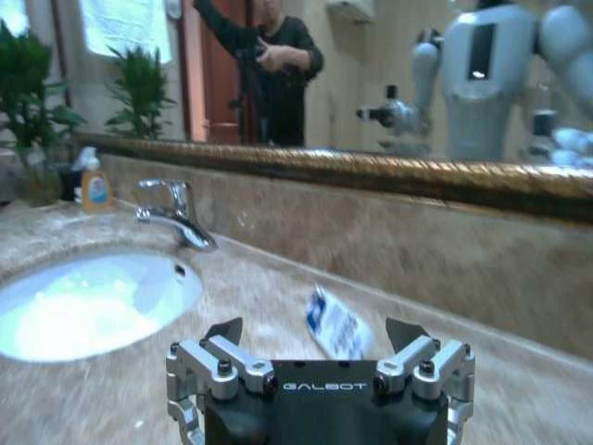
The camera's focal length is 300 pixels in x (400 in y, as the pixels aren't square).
Operator: What's the distance from my viewpoint to the point at x=117, y=359? I need it in centimetres.
Robot: Around 38.6 cm.
Operator: Ranking the point at x=485, y=171 and the point at x=438, y=208 by distance from the camera, which comes out farther?
Robot: The point at x=438, y=208.
Operator: Distance of the point at x=79, y=81 from the lens? I need it in centimetres.
Robot: Around 136.0 cm.
Operator: Which one is more distant from the lens: the point at x=45, y=123 or the point at x=283, y=256?
Robot: The point at x=45, y=123.
Operator: How far apart, point to point, are the point at x=283, y=256 and the point at x=485, y=171? I need it in centimetres.
Robot: Around 39.6 cm.
